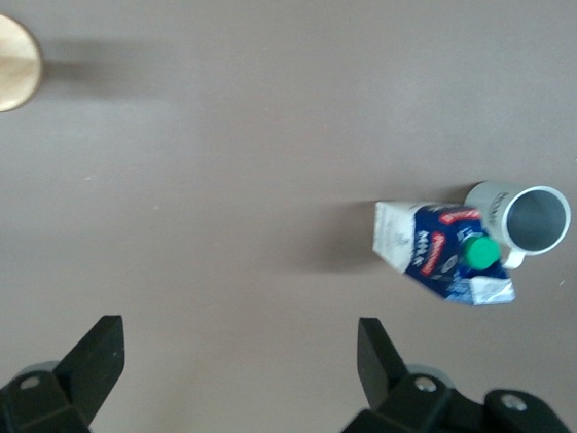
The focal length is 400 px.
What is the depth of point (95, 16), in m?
0.516
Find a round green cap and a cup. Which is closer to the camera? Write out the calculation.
Round green cap: at (480, 248), depth ≈ 36.6 cm
Cup: at (526, 217), depth ≈ 54.0 cm
Compare the depths: 36.6 < 54.0
Closer to the camera: round green cap
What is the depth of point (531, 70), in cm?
54.8
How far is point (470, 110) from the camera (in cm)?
55.2
